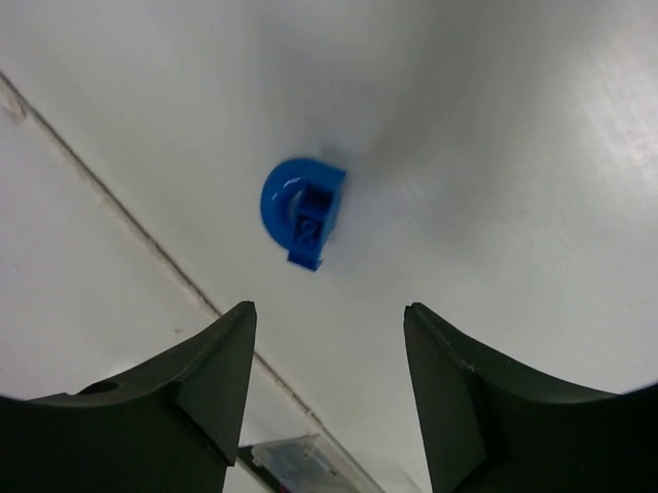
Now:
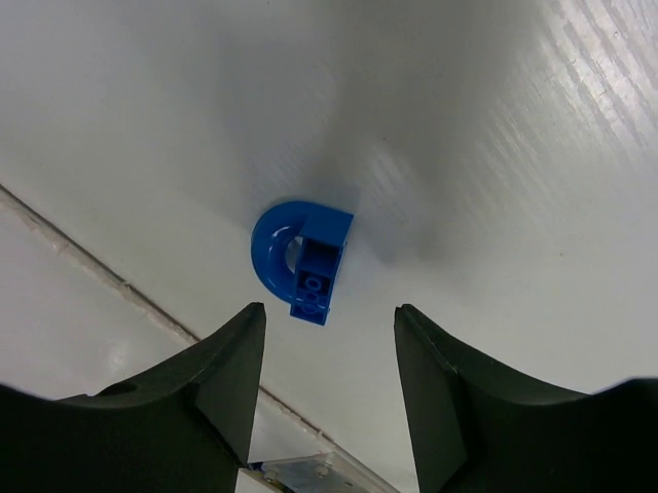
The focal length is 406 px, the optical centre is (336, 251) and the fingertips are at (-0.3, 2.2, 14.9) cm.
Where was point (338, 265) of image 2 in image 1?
[331, 211]
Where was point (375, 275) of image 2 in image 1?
[372, 233]
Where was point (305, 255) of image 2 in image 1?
[304, 200]
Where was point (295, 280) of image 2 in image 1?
[293, 228]
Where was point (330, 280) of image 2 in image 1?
[322, 223]
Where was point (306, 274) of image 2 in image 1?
[302, 219]
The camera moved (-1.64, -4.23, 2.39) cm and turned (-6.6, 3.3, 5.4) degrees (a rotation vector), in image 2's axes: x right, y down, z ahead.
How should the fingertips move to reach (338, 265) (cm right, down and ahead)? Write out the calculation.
Same point in image 1: (331, 211)
Lens distortion: small
Without the rotation = (331, 211) rotated by (6.6, -3.3, -5.4) degrees = (301, 165)
Disparity in y = 165 - 265 = -100 px
Pixels from centre = 165 - 251 = -86 px
Depth = (focal length * move down - pixels from centre * move ahead) / disparity = (406 * (-4.23) - (-86) * 2.39) / (-100) = (-1717.38 - (-205.54)) / (-100) = -1511.84 / (-100) = 15.1 cm
Right of the camera = (x - centre x) * depth / focal length = (338 - 336) * 15.1 / 406 = 0.1 cm
Down from the camera = (y - centre y) * depth / focal length = (265 - 251) * 15.1 / 406 = 0.5 cm
Offset = (right, down, depth) - fingertips = (0.1, 0.5, 15.1) - (-0.3, 2.2, 14.9) = (0.4, -1.7, 0.2) cm
Between the fingers? maybe
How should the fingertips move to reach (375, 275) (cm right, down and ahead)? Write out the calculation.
Same point in image 1: (372, 233)
Lens distortion: small
Without the rotation = (372, 233) rotated by (6.6, -3.3, -5.4) degrees = (345, 184)
Disparity in y = 184 - 275 = -91 px
Pixels from centre = 184 - 251 = -67 px
Depth = (focal length * move down - pixels from centre * move ahead) / disparity = (406 * (-4.23) - (-67) * 2.39) / (-91) = (-1717.38 - (-160.13)) / (-91) = -1557.25 / (-91) = 17.1 cm
Right of the camera = (x - centre x) * depth / focal length = (375 - 336) * 17.1 / 406 = 1.6 cm
Down from the camera = (y - centre y) * depth / focal length = (275 - 251) * 17.1 / 406 = 1.0 cm
Offset = (right, down, depth) - fingertips = (1.6, 1.0, 17.1) - (-0.3, 2.2, 14.9) = (1.9, -1.2, 2.2) cm
Between the fingers? no
